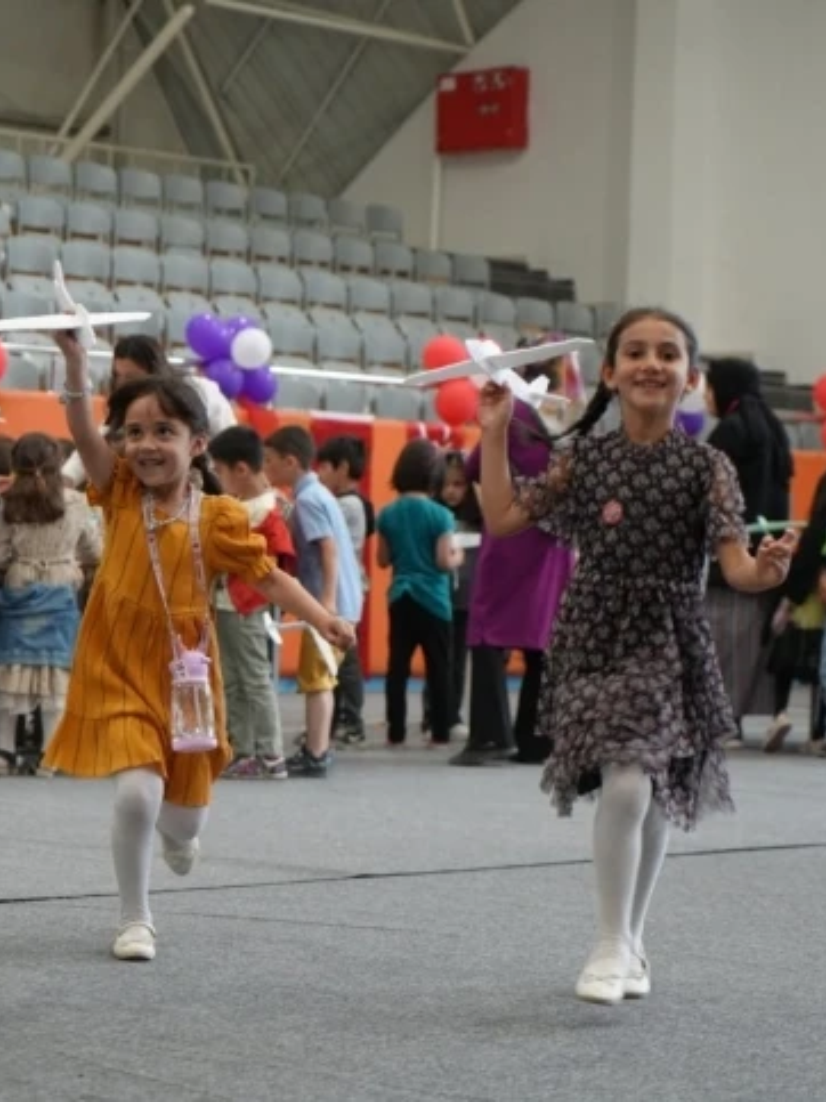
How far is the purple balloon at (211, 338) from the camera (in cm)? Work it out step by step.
Edge pixels: (206, 312), (206, 364)
Physical size ≈ 27.2 cm
Size in pixels = 364 − 312 = 52 px
Focal length ≈ 2290 px
Distance from the camera = focal length × physical size / size in pixels = 2290 × 27.2 / 52 = 1197.8 cm
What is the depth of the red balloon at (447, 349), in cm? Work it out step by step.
Edge pixels: (420, 354), (468, 354)
Physical size ≈ 28.9 cm
Size in pixels = 468 − 420 = 48 px
Distance from the camera = focal length × physical size / size in pixels = 2290 × 28.9 / 48 = 1378.8 cm
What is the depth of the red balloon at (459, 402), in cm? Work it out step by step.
Edge pixels: (457, 378), (457, 427)
Physical size ≈ 28.8 cm
Size in pixels = 427 − 378 = 49 px
Distance from the camera = focal length × physical size / size in pixels = 2290 × 28.8 / 49 = 1346.0 cm
